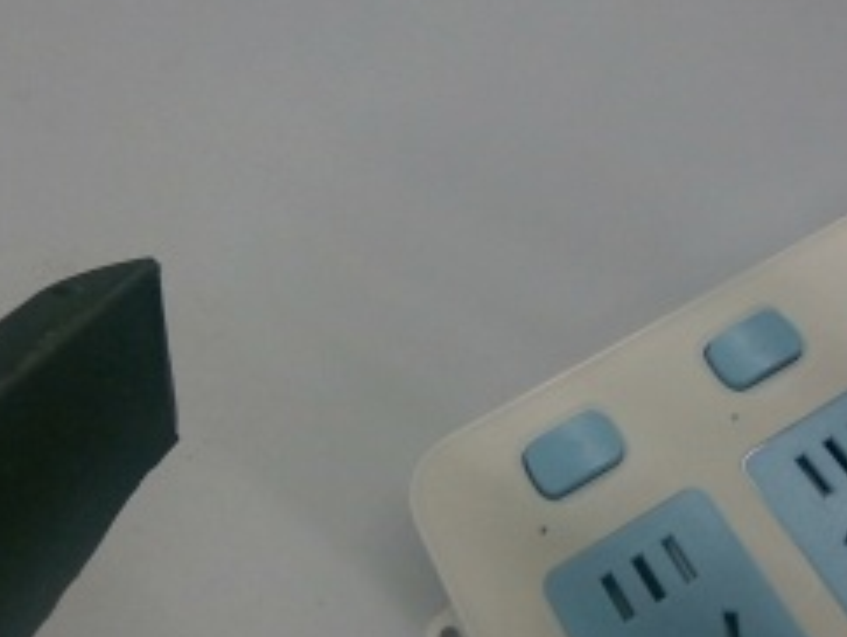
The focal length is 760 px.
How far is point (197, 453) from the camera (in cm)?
18.4
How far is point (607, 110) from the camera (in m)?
0.231
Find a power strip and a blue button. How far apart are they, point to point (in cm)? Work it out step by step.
Power strip: at (701, 505), depth ≈ 13.7 cm
Blue button: at (754, 351), depth ≈ 15.0 cm
Difference in the image plane ≈ 3.0 cm
Depth difference = 15.0 - 13.7 = 1.3 cm
Straight-line distance = sqrt(difference in the image plane^2 + depth difference^2) = sqrt(3.0^2 + 1.3^2) = 3.3 cm
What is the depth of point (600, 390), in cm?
15.2
